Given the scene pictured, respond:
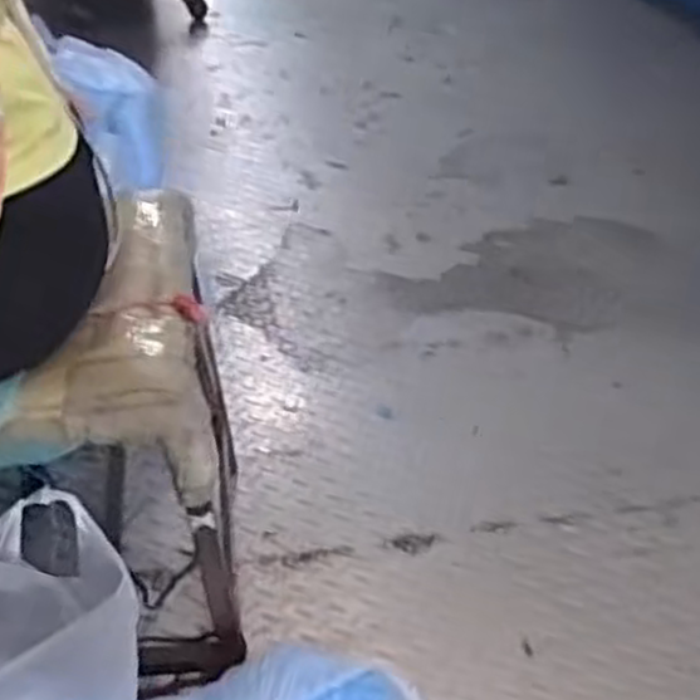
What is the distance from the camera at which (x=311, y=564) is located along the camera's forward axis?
4.480 ft

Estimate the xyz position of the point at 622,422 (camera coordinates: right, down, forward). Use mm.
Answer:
(447, 121, 1635)

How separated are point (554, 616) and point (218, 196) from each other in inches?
51.78

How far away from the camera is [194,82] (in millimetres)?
2775

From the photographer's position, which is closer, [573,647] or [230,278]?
[573,647]

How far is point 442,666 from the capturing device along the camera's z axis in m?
1.23

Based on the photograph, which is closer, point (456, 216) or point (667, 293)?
point (667, 293)

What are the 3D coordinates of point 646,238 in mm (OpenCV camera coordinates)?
(614, -231, 2083)

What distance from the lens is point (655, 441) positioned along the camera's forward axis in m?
1.59

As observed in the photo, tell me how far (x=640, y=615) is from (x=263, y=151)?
155.2 centimetres

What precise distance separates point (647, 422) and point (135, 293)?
3.195ft

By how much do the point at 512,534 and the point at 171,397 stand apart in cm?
72.2

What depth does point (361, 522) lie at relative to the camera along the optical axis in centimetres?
143.1

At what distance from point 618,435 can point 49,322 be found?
1025mm

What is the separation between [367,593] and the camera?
52.36 inches

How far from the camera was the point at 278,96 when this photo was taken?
2.69 meters

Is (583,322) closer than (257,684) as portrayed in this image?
No

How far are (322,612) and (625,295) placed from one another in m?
0.98

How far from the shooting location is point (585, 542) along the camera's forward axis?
141.1 centimetres

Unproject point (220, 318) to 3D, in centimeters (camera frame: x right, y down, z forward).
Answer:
(-24.6, -5.9, 183.4)

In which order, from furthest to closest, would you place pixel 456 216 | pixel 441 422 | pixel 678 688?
pixel 456 216 > pixel 441 422 > pixel 678 688

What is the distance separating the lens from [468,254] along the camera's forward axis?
2076mm

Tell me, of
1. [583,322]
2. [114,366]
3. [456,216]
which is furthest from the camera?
[456,216]
